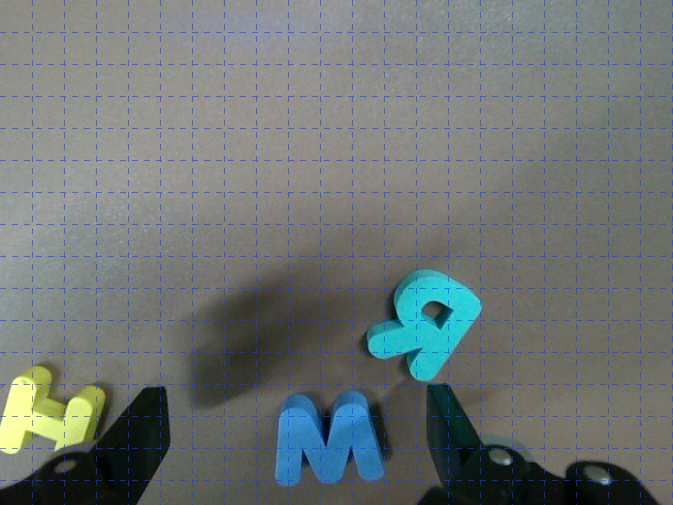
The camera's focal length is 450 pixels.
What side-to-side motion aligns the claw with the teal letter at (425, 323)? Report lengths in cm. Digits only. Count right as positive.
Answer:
4.2
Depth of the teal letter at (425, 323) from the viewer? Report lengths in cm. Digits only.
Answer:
14.4
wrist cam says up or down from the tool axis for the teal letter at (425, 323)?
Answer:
up
